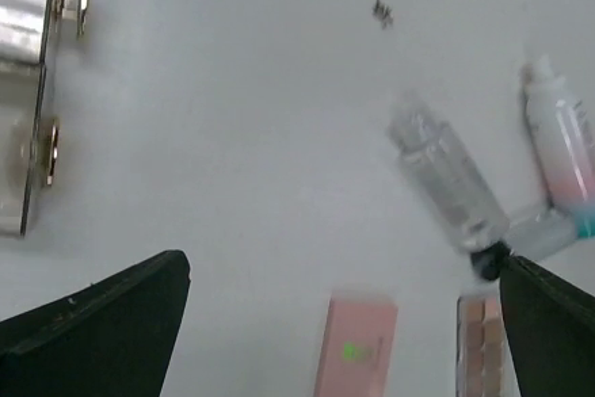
the bottle located at (557,119) overall length: 15 cm
the bottle located at (557,119) width across: 4 cm
the eyeshadow palette located at (484,374) z-depth: 44 cm
